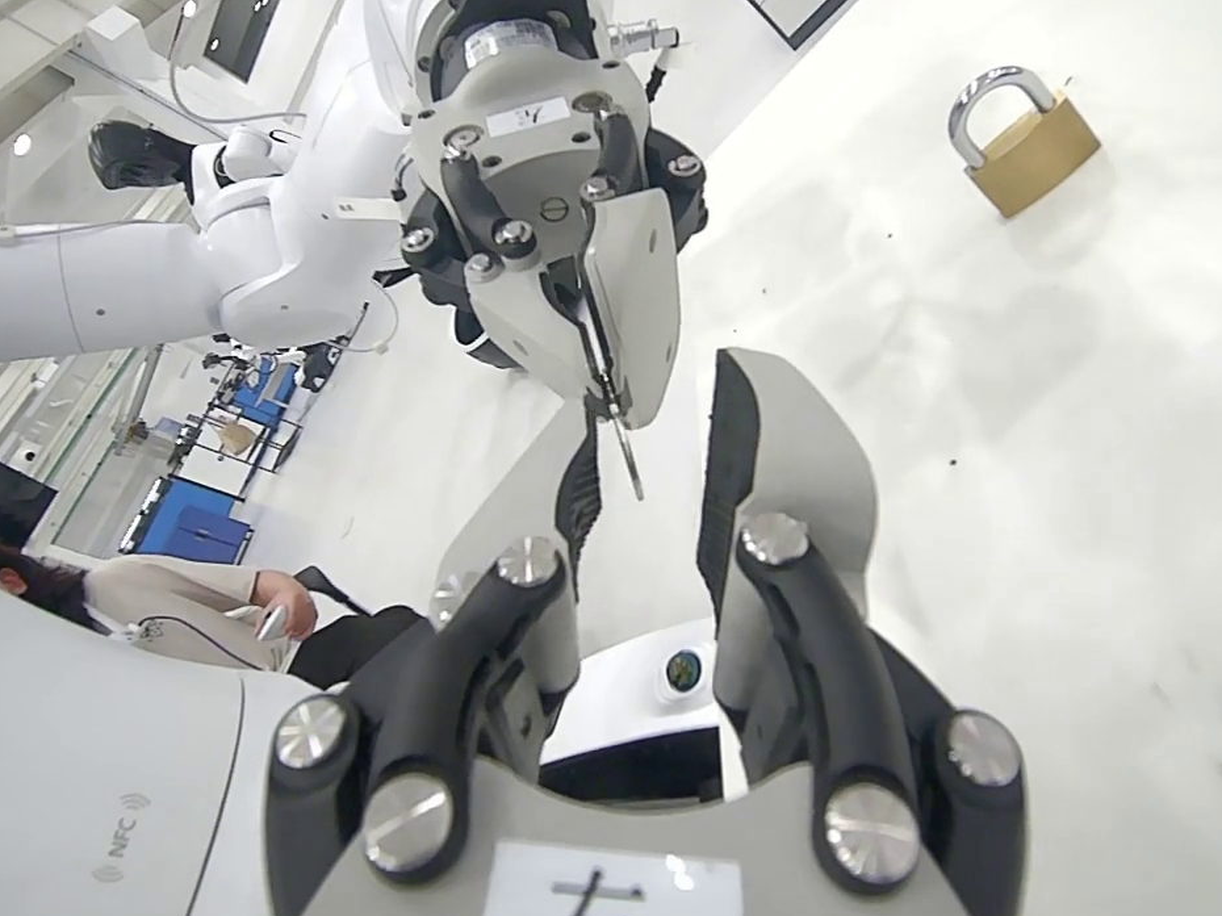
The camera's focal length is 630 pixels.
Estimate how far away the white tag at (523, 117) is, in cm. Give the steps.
Physical span ≈ 2.5 cm
Edges: (487, 127), (568, 105)
Span in the image = sqrt((568 - 487)^2 + (127 - 105)^2) = 84 px
Depth = focal length * physical span / span in the image = 630 * 2.5 / 84 = 18.8 cm
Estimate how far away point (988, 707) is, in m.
0.202
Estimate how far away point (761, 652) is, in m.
0.086
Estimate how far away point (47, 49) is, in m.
3.419
